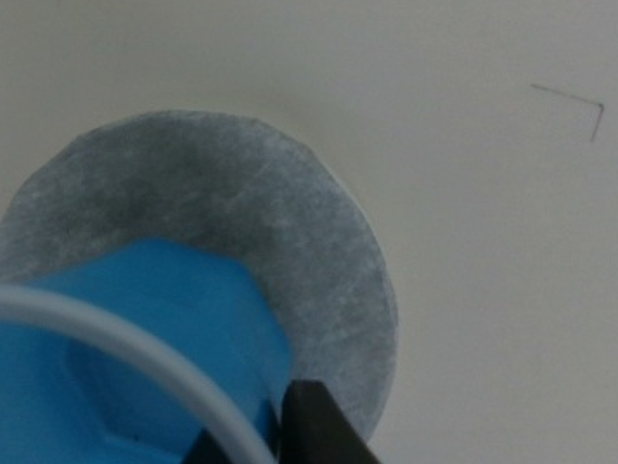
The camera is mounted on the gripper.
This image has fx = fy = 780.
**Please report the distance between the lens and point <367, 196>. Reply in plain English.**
Approximately 157 mm.

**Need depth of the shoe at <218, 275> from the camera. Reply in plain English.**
I don't see a shoe.

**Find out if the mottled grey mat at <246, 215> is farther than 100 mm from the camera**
yep

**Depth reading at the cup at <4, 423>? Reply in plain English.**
161 mm.

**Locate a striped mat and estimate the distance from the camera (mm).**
The camera can't see the striped mat from here.

